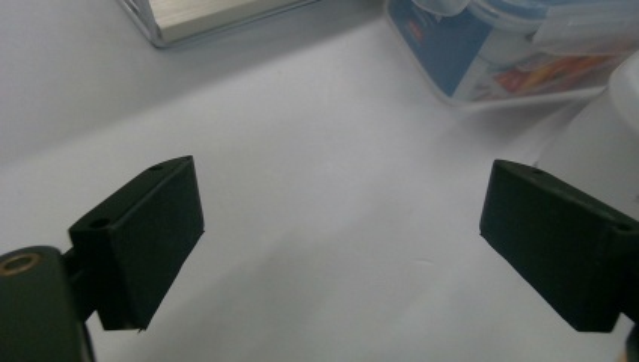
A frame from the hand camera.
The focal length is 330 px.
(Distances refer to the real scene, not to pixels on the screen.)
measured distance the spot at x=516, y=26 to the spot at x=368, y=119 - 0.080 m
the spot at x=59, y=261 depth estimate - 0.060 m
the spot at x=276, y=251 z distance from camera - 0.137 m
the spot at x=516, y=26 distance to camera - 0.143 m
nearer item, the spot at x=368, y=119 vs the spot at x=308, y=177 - the spot at x=308, y=177
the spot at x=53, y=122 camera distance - 0.157 m
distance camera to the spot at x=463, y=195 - 0.165 m
